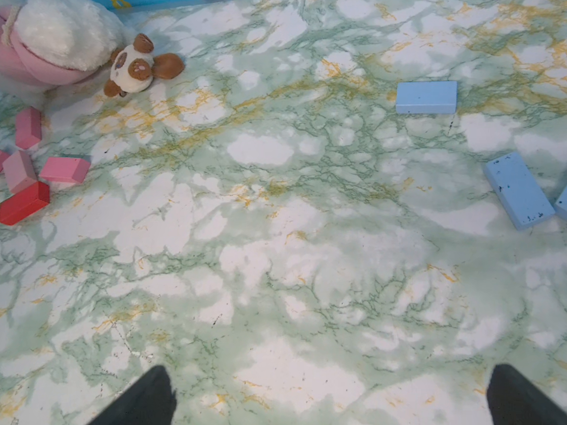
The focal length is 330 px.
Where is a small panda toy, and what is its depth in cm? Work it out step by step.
Pixel: (135, 66)
Endpoints: (130, 45), (147, 87)
Size in pixels = √((147 − 130)² + (87 − 45)²) = 45 px
Actual size ≈ 6.3 cm
Depth = focal length × actual size ÷ size in pixels = 330 × 6.3 ÷ 45 = 46.2 cm
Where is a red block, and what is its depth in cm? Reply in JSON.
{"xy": [30, 199], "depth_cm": 42.0}
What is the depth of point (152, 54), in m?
0.465
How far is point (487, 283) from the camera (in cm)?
27.4
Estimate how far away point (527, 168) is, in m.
0.288
